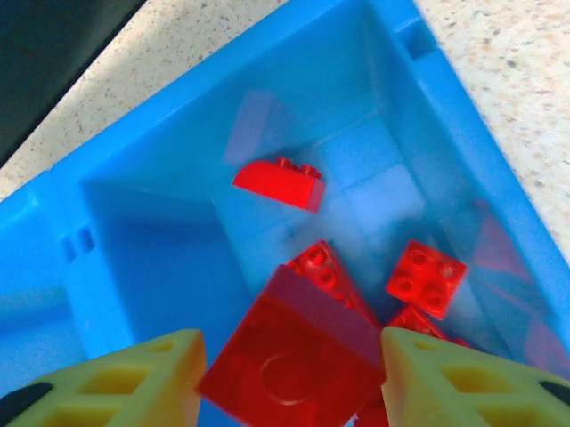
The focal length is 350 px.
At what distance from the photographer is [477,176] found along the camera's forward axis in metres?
0.10

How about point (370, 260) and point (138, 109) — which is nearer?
point (138, 109)

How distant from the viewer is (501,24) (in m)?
0.20

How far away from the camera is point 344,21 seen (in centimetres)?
12.3

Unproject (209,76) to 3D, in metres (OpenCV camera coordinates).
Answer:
(-0.028, -0.052, 0.128)

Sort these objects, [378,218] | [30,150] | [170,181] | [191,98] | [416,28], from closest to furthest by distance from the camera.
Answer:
[416,28], [191,98], [170,181], [378,218], [30,150]

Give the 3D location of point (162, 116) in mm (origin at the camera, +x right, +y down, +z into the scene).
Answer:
(-48, -39, 133)

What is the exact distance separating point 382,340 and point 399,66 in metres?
0.09

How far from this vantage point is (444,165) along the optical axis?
12.7cm

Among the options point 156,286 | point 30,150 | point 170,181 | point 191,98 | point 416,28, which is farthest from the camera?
point 30,150

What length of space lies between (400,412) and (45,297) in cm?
25.9

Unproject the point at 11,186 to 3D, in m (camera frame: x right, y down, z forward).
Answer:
(-0.250, -0.028, 0.314)

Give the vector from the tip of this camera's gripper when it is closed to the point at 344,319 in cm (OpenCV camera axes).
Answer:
(1.4, -0.7, 0.1)

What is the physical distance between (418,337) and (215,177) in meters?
0.15

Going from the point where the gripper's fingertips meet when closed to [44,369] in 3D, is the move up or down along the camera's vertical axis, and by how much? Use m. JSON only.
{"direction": "down", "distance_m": 0.073}

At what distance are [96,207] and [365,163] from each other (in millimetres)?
149

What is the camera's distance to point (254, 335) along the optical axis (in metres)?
0.08

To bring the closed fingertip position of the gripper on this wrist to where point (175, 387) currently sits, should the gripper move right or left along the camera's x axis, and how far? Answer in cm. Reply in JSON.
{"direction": "left", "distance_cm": 2.5}

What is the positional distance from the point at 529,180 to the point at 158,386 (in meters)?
0.21

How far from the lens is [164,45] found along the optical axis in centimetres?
27.1

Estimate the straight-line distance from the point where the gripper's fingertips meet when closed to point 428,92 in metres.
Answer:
0.09

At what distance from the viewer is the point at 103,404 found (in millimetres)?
57

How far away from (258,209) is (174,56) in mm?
141

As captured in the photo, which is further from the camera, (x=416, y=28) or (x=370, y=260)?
(x=370, y=260)

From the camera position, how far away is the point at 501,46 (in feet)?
0.65

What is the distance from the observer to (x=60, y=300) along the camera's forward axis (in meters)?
0.26

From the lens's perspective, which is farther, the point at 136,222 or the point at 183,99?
the point at 136,222
